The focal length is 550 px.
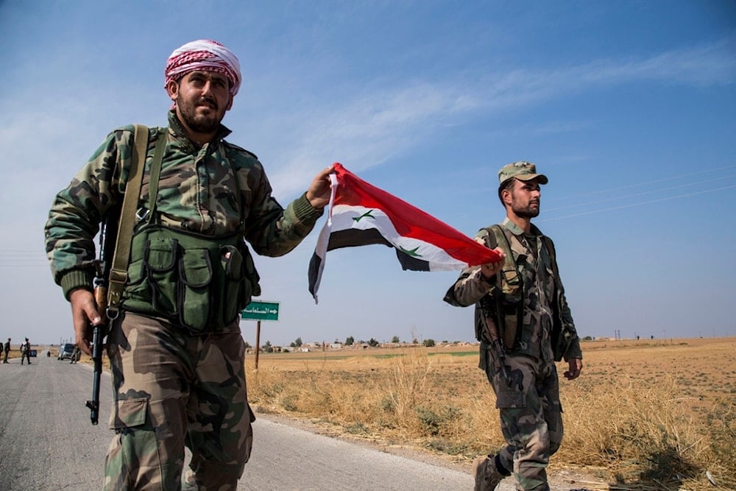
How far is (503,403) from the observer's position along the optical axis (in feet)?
12.6

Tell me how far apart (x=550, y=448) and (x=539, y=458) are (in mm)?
277

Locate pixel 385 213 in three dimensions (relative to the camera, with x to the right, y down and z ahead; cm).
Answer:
(12, -22, 380)

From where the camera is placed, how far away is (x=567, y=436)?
235 inches

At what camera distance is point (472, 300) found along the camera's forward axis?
13.0 feet

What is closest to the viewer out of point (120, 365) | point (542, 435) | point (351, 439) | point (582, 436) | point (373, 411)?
point (120, 365)

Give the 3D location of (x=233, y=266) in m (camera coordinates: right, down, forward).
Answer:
(-0.64, 0.10, 2.63)

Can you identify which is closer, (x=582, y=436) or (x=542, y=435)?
(x=542, y=435)

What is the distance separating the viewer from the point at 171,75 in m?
2.90

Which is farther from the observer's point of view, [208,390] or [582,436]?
[582,436]

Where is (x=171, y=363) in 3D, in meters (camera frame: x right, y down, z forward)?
(-0.87, 0.52, 2.45)

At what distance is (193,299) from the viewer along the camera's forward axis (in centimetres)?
249

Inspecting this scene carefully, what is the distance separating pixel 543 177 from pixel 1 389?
15.7 metres

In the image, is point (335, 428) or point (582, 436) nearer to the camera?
point (582, 436)

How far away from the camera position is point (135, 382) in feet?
7.73

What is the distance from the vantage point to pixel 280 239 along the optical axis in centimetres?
306

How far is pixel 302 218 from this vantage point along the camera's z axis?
300 centimetres

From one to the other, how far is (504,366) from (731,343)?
85484mm

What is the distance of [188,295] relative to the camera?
2.49 meters

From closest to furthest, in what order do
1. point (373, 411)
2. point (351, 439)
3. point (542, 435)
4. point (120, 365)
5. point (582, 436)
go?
1. point (120, 365)
2. point (542, 435)
3. point (582, 436)
4. point (351, 439)
5. point (373, 411)

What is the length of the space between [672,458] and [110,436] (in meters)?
6.55

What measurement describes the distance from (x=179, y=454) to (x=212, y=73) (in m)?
1.86

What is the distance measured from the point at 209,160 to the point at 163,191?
1.00 feet
